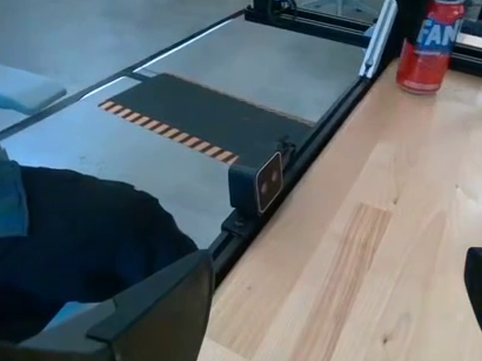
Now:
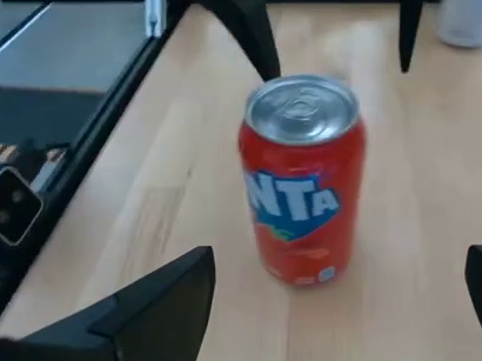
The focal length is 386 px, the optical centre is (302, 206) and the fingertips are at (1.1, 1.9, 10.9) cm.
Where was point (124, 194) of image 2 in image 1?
[338, 201]
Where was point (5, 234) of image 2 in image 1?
[260, 202]
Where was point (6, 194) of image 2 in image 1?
[271, 172]
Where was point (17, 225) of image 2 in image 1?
[266, 197]
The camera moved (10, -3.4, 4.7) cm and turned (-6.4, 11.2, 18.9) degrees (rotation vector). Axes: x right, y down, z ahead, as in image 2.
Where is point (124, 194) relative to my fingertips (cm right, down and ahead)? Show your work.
In image 1: (338, 201)
Lens distortion: small
Corrected for the turn = (338, 201) rotated by (6.4, -11.2, -18.9) degrees = (253, 159)
Shift in x = 253 − 124 = 129 px
Pixels from centre = 253 − 302 = -49 px
Depth = (focal length × move right − pixels from centre × move ahead) / shift = (386 × 10 − (-49) × 4.7) / 129 = (3860 − (-230.3)) / 129 = 4090.3 / 129 = 31.7 cm
Right of the camera ≈ -14.8 cm
Down from the camera ≈ -1.0 cm
From the fingertips = (right, down, depth) − fingertips = (-14.8, -1.0, 31.7) − (1.1, 1.9, 10.9) = (-15.9, -2.9, 20.8) cm
Would closing now pinch that exact spot? no
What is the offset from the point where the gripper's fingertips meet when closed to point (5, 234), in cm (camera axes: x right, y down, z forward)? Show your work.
In image 1: (260, 202)
Lens distortion: small
Corrected for the turn = (260, 202) rotated by (6.4, -11.2, -18.9) degrees = (176, 186)
Shift in x = 176 − 5 = 171 px
Pixels from centre = 176 − 302 = -126 px
Depth = (focal length × move right − pixels from centre × move ahead) / shift = (386 × 10 − (-126) × 4.7) / 171 = (3860 − (-592.2)) / 171 = 4452.2 / 171 = 26.0 cm
Right of the camera ≈ -20.3 cm
Down from the camera ≈ 1.9 cm
From the fingertips = (right, down, depth) − fingertips = (-20.3, 1.9, 26.0) − (1.1, 1.9, 10.9) = (-21.4, 0.0, 15.1) cm
Would closing now pinch that exact spot? no
